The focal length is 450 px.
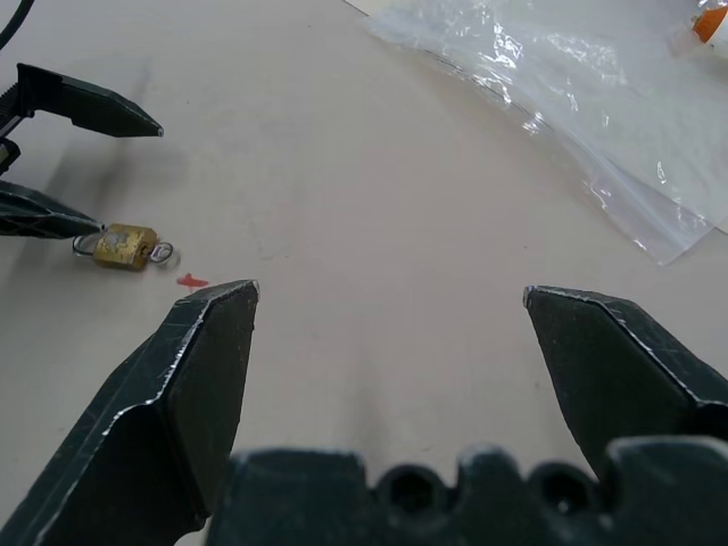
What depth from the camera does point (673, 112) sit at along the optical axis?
25.9 cm

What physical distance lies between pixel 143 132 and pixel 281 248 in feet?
0.376

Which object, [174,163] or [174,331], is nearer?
[174,331]

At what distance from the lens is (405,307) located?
7.88 inches

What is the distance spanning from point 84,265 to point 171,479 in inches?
7.72

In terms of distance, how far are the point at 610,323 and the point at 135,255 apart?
0.209 metres

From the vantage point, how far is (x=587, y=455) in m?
0.078

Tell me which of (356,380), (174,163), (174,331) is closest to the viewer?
(174,331)

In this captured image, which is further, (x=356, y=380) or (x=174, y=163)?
(x=174, y=163)

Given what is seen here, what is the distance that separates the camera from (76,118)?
0.829ft

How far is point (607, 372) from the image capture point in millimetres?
73

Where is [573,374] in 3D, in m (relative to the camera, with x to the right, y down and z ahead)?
(0.040, 0.019, 0.083)

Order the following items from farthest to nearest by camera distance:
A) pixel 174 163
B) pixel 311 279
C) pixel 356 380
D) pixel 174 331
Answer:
pixel 174 163 → pixel 311 279 → pixel 356 380 → pixel 174 331

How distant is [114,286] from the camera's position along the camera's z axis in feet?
0.705

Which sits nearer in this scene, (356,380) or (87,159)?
(356,380)

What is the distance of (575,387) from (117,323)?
192mm

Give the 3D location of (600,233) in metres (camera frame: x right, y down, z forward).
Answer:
(0.119, -0.018, 0.220)

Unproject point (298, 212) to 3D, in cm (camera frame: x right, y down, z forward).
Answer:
(-3.1, -3.1, 23.8)

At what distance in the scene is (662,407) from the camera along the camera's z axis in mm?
62

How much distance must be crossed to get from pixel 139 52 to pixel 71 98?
0.122 metres

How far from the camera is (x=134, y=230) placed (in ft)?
0.739

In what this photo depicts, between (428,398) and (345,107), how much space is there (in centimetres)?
19.6

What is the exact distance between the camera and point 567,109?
0.852ft
